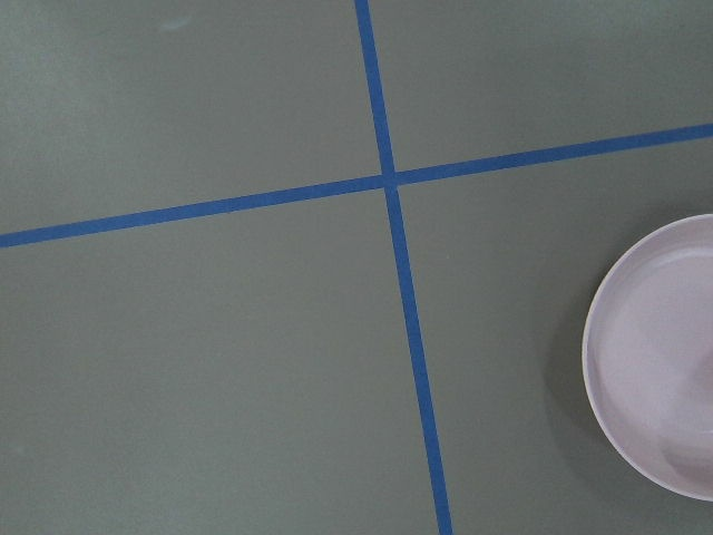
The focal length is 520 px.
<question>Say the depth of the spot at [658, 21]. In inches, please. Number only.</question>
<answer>15.5</answer>
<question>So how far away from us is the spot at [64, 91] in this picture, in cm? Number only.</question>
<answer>39.9</answer>
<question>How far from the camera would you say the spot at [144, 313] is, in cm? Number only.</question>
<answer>39.4</answer>
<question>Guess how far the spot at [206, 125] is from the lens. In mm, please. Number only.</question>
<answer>396</answer>
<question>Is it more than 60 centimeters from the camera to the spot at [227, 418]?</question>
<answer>No</answer>
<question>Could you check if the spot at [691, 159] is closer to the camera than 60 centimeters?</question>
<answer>Yes</answer>
